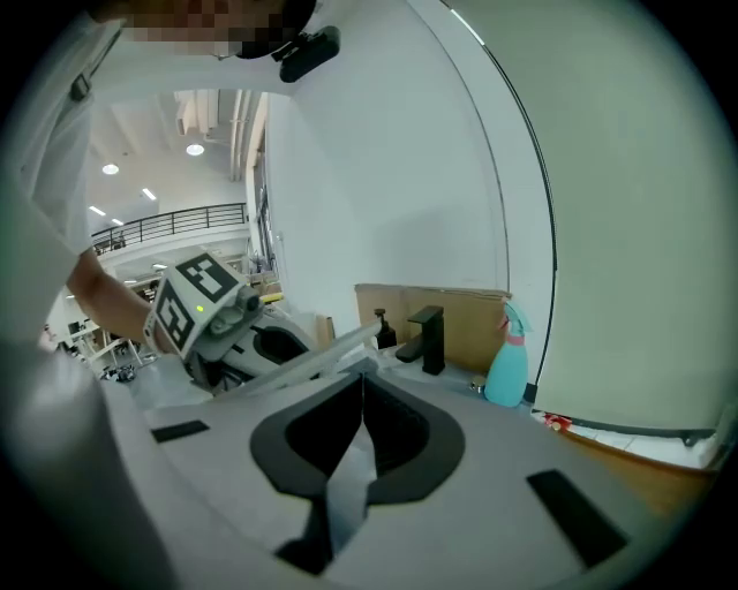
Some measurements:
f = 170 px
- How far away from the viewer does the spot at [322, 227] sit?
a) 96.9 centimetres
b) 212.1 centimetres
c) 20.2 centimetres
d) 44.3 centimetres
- a
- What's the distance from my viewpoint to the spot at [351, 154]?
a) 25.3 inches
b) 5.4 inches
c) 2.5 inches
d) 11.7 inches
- a
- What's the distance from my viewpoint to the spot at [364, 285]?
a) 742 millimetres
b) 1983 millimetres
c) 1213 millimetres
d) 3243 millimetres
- a
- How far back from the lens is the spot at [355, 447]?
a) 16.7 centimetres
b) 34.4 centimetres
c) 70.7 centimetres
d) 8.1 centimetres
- b
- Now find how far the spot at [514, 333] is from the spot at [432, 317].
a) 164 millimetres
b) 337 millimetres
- a
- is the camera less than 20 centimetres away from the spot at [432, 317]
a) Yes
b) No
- b
